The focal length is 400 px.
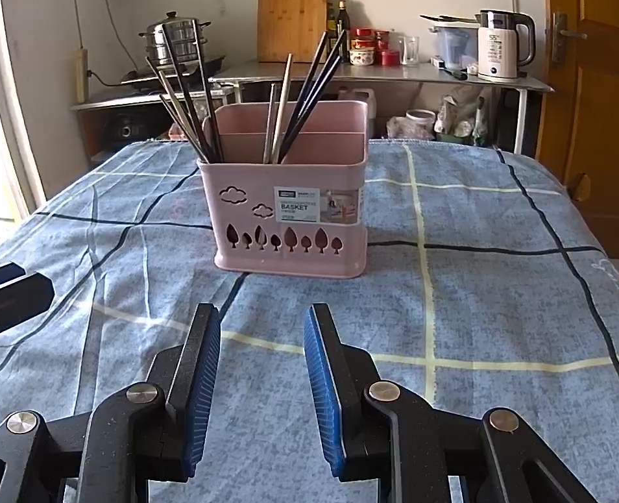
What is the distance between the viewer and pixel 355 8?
4.855 ft

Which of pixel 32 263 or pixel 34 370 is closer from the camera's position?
pixel 34 370

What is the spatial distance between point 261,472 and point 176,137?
1419 mm

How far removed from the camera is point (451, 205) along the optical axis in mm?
473

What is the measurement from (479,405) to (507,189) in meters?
0.366

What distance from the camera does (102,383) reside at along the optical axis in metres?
0.261

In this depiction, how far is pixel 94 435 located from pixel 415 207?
17.88 inches

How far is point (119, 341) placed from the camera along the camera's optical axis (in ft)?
0.983

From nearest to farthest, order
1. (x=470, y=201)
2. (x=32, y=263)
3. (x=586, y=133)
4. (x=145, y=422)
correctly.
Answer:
(x=145, y=422) < (x=32, y=263) < (x=470, y=201) < (x=586, y=133)

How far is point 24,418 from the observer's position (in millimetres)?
63

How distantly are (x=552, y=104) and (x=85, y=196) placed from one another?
1492 mm

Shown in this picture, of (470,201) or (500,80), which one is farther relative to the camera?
(500,80)

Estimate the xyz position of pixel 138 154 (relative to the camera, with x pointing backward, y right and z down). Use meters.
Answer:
(-0.687, -0.320, -0.181)

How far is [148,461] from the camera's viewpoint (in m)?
0.066

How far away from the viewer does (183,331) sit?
1.022 ft

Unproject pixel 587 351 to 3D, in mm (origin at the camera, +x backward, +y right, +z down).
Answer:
(-259, 227, 85)

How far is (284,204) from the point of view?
1.129ft

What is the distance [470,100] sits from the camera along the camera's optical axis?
142.2cm

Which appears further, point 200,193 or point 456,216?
point 200,193

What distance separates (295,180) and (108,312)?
0.207m

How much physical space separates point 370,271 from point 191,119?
0.217 metres

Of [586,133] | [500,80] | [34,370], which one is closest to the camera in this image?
[34,370]

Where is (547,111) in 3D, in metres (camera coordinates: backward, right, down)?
(-1.230, 0.907, -0.488)
